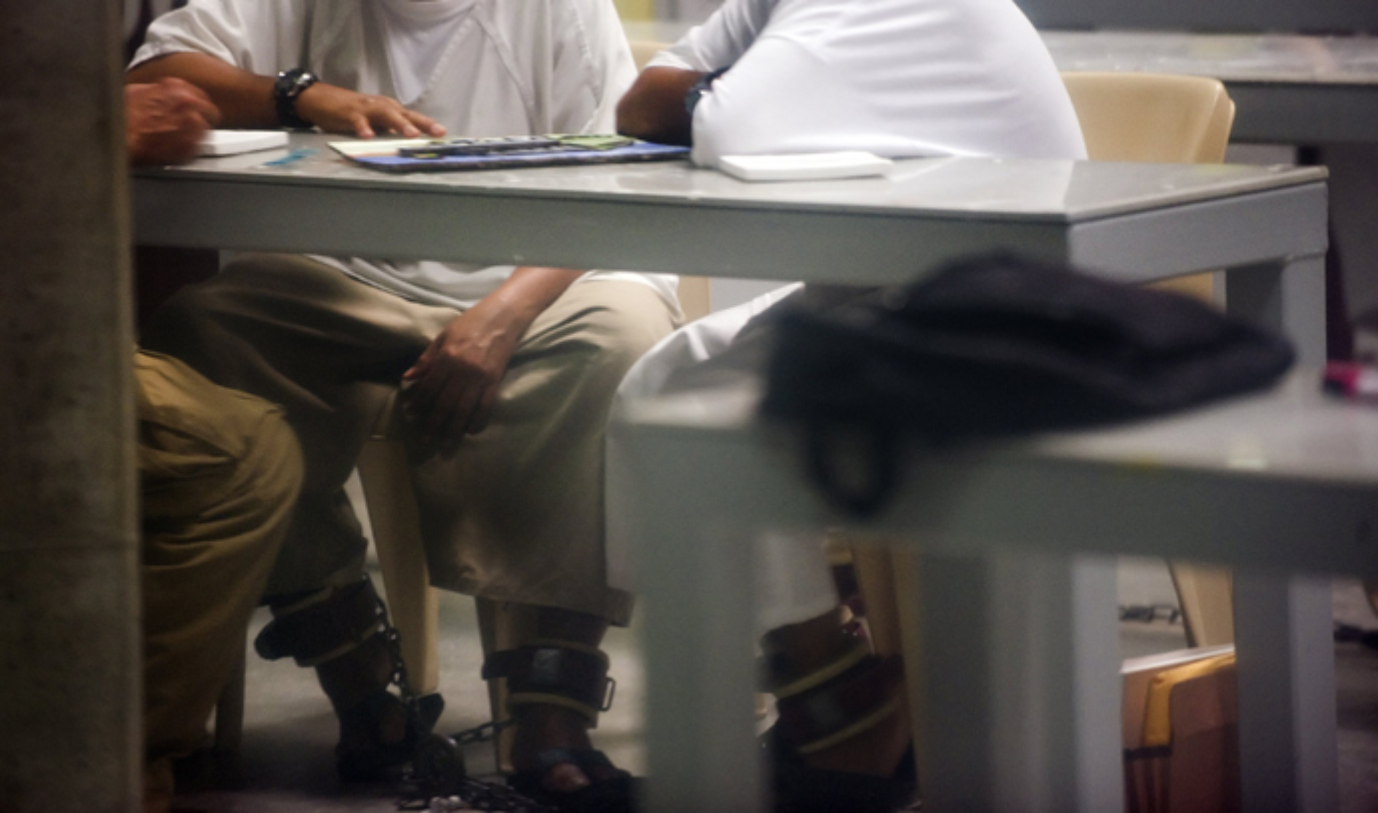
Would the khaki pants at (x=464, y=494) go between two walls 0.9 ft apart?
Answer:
no
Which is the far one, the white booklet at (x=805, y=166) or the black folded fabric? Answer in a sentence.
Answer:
The white booklet lies farther out.
